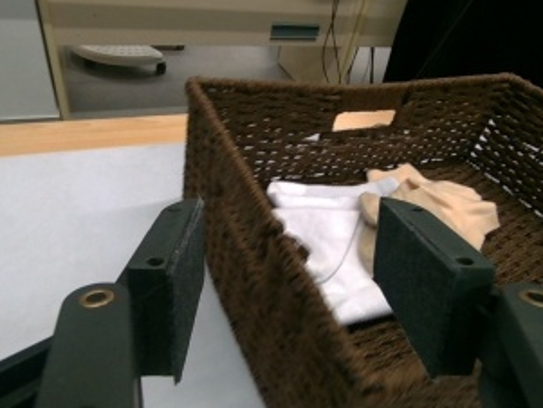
Is distance camera to the point located at x=327, y=233 smaller than 700 millimetres? Return a boolean. Answer: true
What's the distance from my viewpoint to the surface at x=302, y=134? Use mm. Roughly is fine. Don't use digits. Answer: three hundred eighty-seven millimetres
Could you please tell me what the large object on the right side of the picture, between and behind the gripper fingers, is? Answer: It is a dark brown woven basket.
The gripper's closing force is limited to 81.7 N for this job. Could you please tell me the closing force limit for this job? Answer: 81.7 N
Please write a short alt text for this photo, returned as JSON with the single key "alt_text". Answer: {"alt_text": "Black gripper fingers on either side of the wall of a brown woven basket holding white and beige fabric items"}
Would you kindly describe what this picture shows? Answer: Two dark gripper fingers are positioned around the side of a brown woven basket that holds white and beige fabric items and sits on a pale surface, with a chair base visible in the background.
